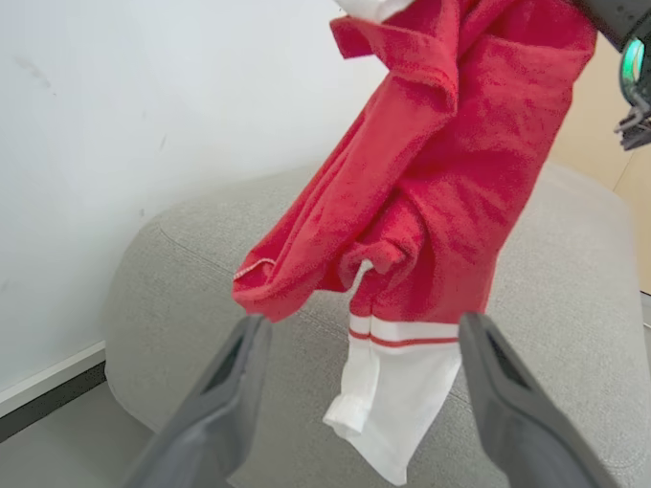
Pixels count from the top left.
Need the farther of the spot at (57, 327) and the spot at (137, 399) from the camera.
The spot at (57, 327)

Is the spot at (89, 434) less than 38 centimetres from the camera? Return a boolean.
False

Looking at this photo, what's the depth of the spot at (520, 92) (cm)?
20.4 centimetres

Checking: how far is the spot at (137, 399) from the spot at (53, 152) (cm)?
27.5 centimetres

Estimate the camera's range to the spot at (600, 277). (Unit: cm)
53.8 centimetres

